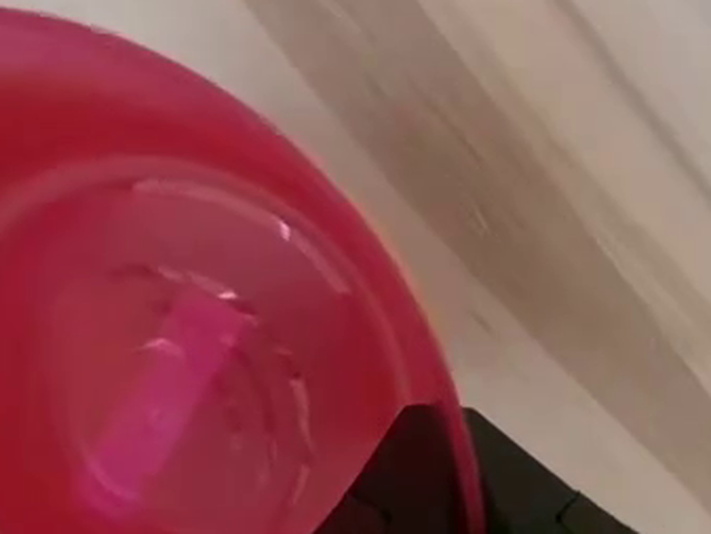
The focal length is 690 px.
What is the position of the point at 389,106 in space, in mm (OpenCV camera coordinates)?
(7, -33, 147)

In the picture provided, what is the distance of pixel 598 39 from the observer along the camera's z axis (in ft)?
0.46

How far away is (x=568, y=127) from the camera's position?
0.14 meters

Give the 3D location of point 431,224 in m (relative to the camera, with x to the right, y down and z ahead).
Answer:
(0.017, -0.009, 0.149)

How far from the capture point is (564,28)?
140mm

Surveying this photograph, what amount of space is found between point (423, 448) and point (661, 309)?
84 mm

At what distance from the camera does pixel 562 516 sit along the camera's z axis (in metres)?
0.07

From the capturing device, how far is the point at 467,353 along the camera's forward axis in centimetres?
15.2

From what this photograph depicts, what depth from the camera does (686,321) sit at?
0.14 meters

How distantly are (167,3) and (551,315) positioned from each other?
0.10 metres

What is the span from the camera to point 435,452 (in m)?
0.09

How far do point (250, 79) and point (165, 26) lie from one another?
0.82 inches

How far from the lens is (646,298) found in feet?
0.48

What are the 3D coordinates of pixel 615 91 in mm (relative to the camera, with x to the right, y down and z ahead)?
(53, -36, 140)

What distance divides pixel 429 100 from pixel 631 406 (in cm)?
8.1

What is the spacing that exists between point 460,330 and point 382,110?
0.165 ft

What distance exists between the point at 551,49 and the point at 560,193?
0.03 metres

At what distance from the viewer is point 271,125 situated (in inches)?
5.86
